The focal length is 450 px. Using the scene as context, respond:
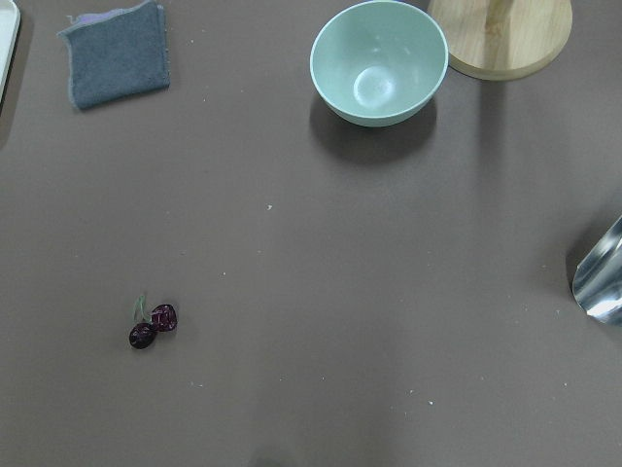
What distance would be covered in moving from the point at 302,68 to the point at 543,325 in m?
0.368

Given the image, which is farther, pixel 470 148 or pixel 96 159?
pixel 96 159

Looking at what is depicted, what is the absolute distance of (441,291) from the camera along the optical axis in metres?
0.432

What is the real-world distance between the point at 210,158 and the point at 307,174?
11.4 centimetres

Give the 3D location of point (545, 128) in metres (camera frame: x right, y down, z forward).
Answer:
(0.238, -0.105, 0.457)

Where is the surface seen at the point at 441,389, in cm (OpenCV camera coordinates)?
(11.8, 14.4, 41.1)

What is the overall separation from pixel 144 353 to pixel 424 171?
13.51 inches

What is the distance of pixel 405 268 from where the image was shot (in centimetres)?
44.3

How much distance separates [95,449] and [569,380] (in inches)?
17.79

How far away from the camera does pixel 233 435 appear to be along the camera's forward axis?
1.403 feet

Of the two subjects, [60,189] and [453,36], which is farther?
[60,189]

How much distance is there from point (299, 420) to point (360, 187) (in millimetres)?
238

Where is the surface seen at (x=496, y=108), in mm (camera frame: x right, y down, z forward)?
(193, -129, 470)

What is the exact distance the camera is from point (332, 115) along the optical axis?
0.496m

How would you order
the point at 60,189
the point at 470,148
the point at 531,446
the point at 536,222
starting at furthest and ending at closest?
the point at 60,189 → the point at 470,148 → the point at 536,222 → the point at 531,446

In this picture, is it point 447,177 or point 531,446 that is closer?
point 531,446

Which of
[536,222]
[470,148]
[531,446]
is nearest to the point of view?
[531,446]

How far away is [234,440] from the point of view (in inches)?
16.78

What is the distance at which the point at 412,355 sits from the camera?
0.422 meters

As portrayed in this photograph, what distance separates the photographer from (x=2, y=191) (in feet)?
1.760

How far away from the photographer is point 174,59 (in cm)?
54.7

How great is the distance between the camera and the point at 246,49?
1.754 feet

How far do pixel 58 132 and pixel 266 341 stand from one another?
362 millimetres
